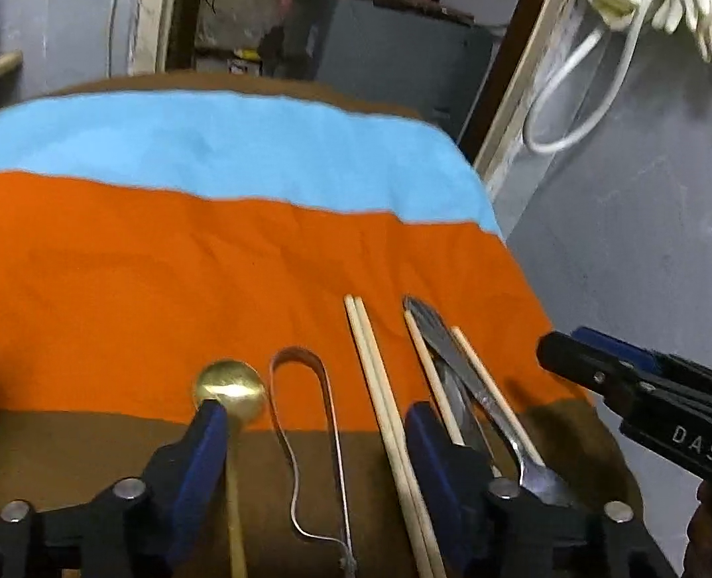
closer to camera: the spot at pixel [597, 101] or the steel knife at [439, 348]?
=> steel knife at [439, 348]
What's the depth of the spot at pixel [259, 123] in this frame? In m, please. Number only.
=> 0.310
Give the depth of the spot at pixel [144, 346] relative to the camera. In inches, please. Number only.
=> 6.0
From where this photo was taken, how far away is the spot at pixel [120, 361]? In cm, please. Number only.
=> 14.4
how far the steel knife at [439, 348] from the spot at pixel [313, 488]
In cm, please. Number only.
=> 10.1
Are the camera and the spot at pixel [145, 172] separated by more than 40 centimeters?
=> no
